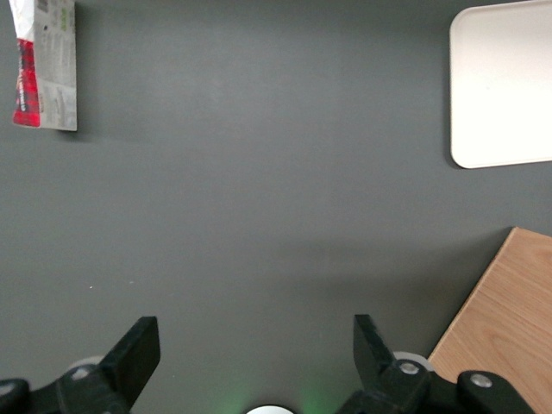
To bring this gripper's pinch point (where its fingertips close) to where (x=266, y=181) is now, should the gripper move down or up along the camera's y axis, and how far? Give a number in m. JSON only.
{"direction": "up", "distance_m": 0.107}

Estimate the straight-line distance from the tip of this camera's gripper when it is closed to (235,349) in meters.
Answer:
0.570

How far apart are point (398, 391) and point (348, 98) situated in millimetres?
559

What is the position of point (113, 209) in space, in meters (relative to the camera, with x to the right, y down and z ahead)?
(-0.310, -0.004, 0.626)

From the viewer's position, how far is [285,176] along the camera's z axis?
612 millimetres

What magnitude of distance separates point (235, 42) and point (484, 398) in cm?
60.2

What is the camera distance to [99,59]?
1.894 feet

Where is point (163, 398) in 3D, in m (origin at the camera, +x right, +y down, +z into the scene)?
(-0.243, 0.397, 0.703)

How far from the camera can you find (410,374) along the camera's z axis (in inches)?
3.92

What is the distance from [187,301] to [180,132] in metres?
0.326

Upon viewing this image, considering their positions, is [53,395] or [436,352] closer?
[53,395]

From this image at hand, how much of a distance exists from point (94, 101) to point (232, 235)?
342mm

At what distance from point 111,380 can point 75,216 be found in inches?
24.29

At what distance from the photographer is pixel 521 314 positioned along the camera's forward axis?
527 millimetres

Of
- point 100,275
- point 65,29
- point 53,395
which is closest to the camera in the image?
point 53,395

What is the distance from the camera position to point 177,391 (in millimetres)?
699

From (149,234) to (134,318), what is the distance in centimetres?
18.1

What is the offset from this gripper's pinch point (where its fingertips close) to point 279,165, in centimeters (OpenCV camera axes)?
(1.5, -13.7, 44.5)

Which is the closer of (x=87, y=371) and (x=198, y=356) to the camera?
(x=87, y=371)

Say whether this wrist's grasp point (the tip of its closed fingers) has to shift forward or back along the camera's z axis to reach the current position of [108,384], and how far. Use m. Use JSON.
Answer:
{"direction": "back", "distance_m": 0.062}

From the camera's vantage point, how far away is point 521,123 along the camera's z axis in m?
0.588

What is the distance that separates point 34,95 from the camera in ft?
1.618

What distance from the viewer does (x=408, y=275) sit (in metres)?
0.646

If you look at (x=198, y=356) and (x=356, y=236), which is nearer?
(x=356, y=236)

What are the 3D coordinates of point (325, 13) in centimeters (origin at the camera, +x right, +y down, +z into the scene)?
(7.9, -33.4, 56.0)

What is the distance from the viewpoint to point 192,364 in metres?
0.687

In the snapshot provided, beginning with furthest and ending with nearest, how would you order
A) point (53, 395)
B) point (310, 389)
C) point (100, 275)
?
1. point (310, 389)
2. point (100, 275)
3. point (53, 395)
